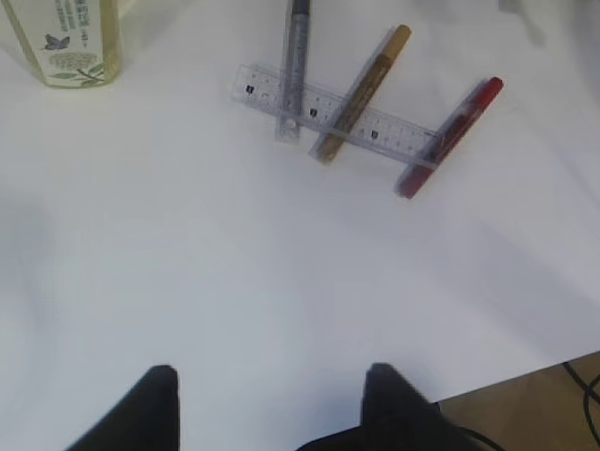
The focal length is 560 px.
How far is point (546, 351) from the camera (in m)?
0.46
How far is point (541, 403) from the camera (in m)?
1.34
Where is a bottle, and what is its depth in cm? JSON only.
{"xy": [67, 37], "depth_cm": 32.0}
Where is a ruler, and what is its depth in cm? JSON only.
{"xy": [379, 131], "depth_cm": 43.6}
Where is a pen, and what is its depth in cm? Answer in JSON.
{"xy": [480, 99], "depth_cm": 45.3}
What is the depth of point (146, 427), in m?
0.09
